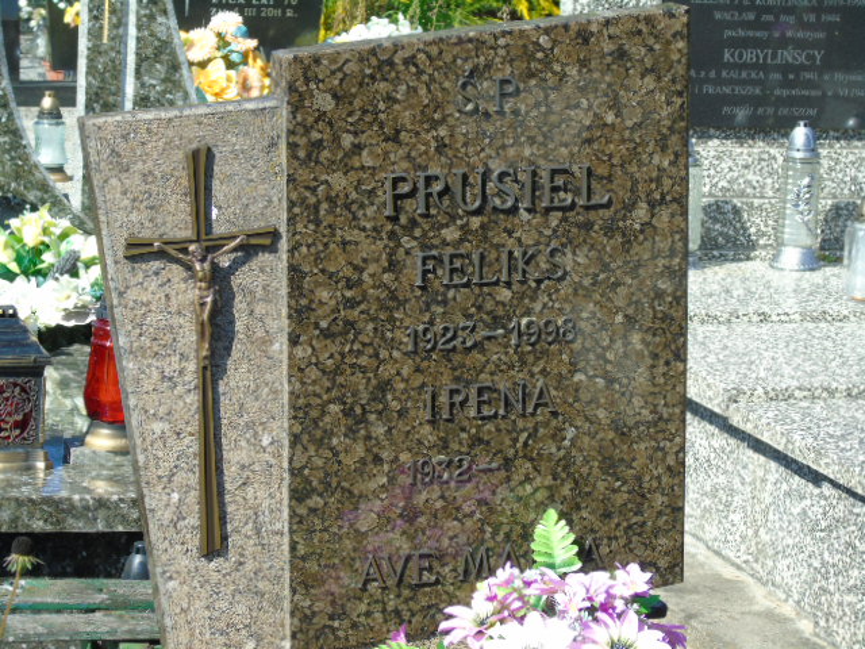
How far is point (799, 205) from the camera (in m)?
4.805
